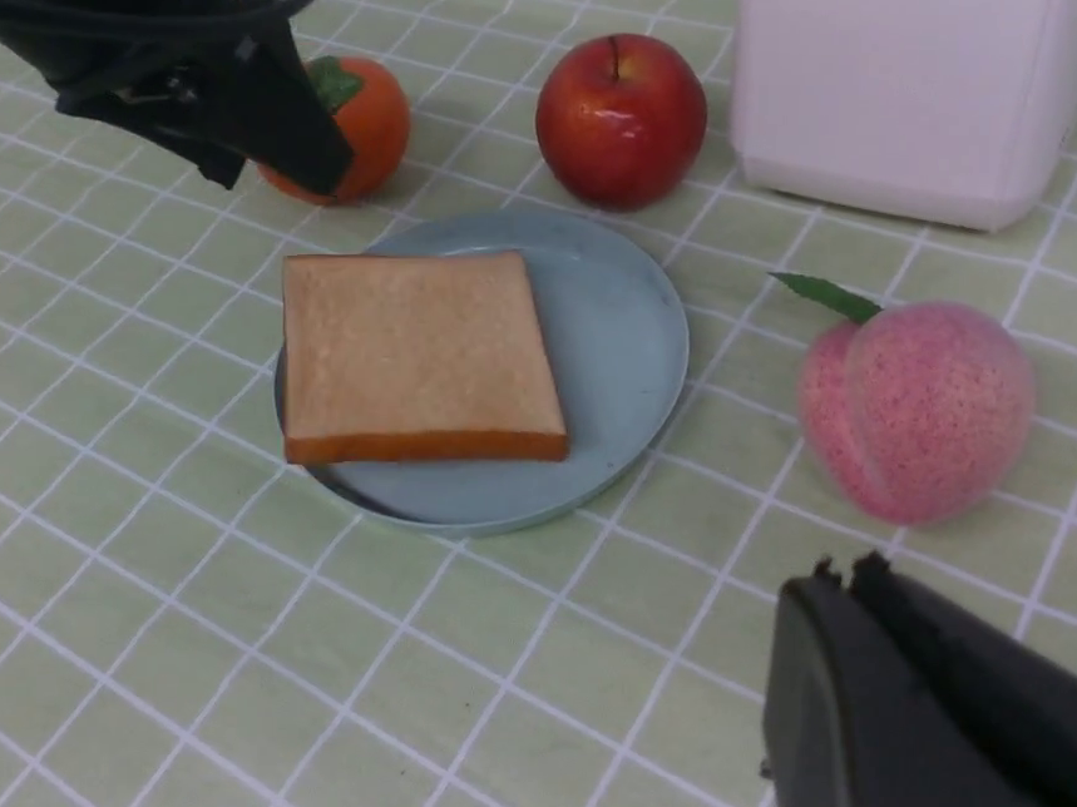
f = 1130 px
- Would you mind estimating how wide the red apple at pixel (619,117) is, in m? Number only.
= 0.079
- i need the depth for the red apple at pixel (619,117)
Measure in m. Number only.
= 0.520
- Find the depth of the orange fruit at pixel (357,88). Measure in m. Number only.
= 0.593
